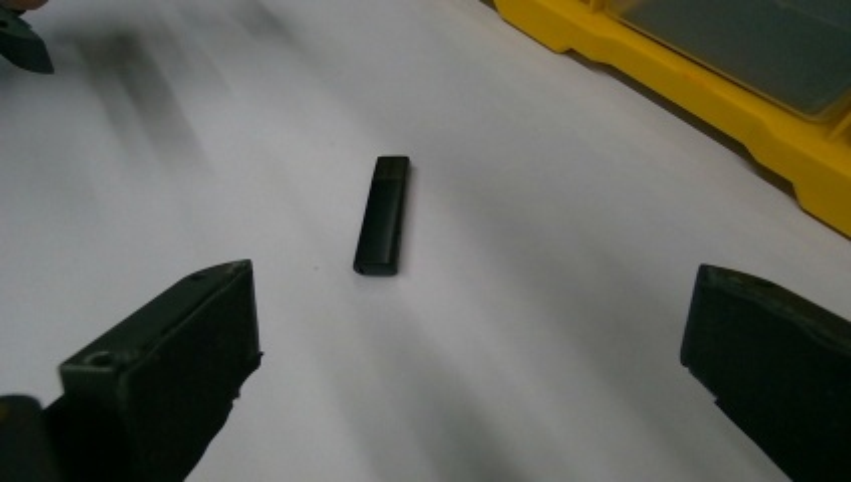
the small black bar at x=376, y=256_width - 16 millimeters
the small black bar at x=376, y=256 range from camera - 178 millimeters
